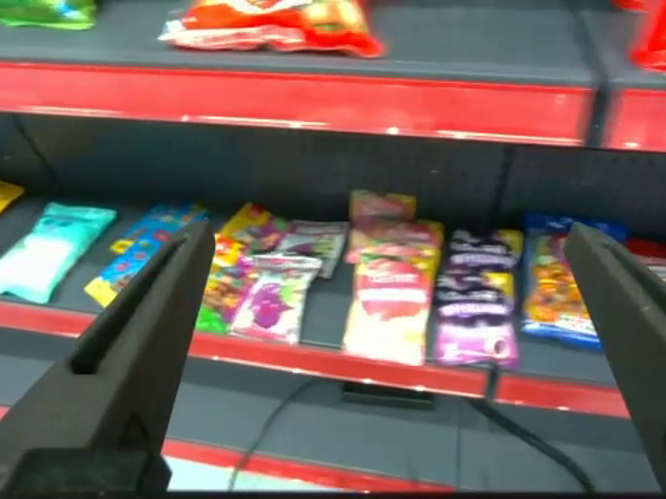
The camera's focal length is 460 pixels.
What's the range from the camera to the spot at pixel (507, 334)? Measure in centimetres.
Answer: 62.7 cm
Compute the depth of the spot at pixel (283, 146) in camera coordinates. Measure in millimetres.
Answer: 781 mm
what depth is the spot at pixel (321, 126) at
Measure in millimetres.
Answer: 357 mm
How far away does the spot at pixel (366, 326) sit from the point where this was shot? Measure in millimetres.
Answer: 660 mm
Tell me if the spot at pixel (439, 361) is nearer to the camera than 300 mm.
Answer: no
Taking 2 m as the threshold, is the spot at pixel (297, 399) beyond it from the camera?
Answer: no
